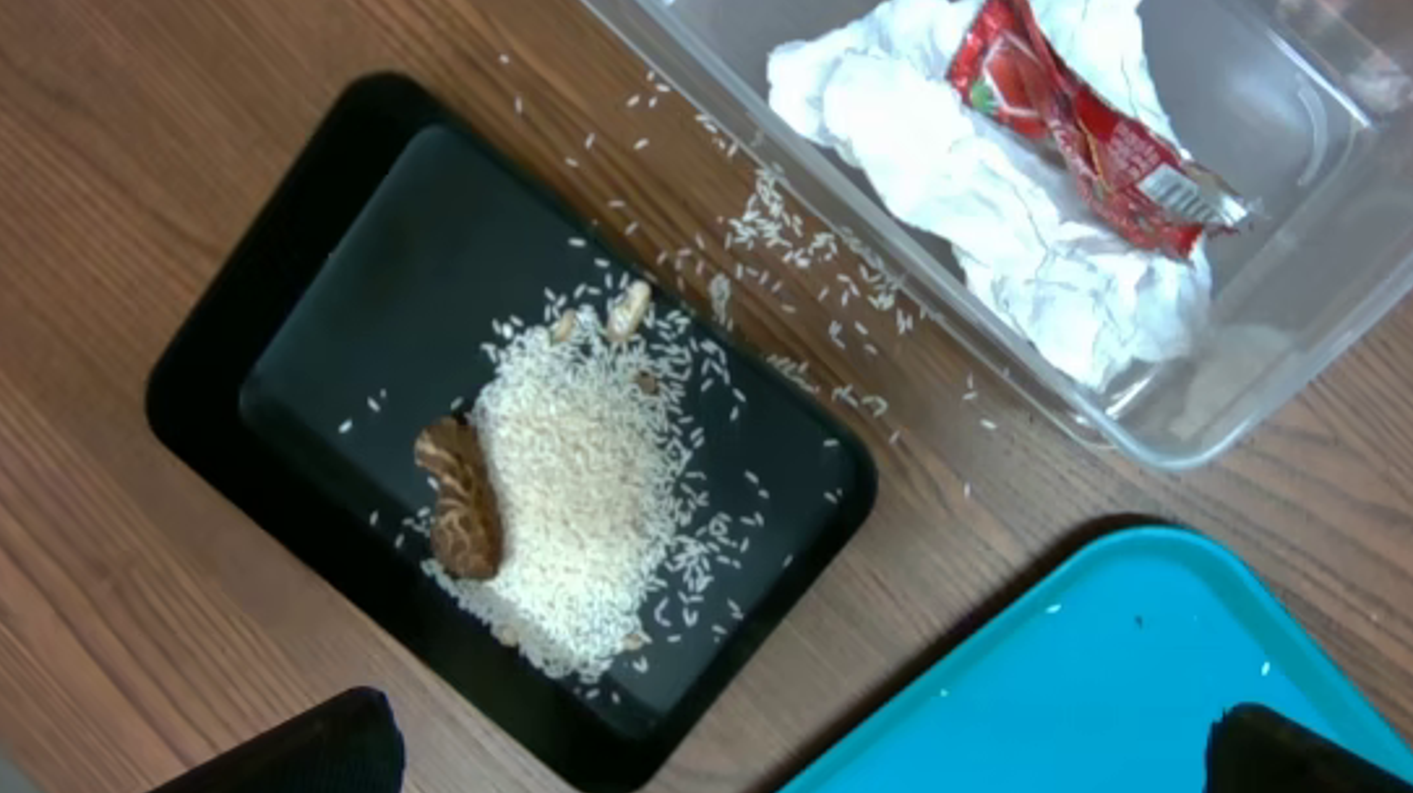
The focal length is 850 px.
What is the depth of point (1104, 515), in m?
0.36
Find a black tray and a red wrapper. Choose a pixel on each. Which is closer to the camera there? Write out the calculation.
Black tray: at (407, 249), depth ~ 37.5 cm
Red wrapper: at (1156, 196), depth ~ 30.0 cm
Comparison: 30.0 < 37.5
Answer: red wrapper
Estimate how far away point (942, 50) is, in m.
0.32
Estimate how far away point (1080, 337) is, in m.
0.31
